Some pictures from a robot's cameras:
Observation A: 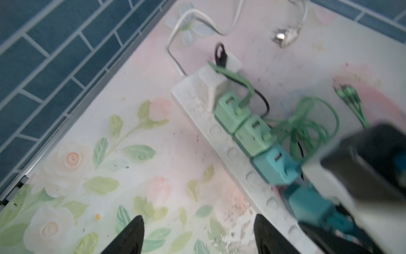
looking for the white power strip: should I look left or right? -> right
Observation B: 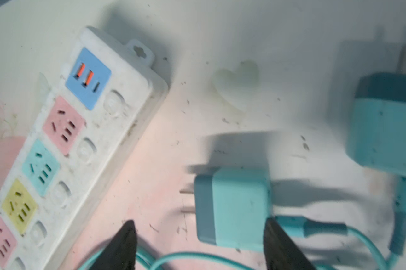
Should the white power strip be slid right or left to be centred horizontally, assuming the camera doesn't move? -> right
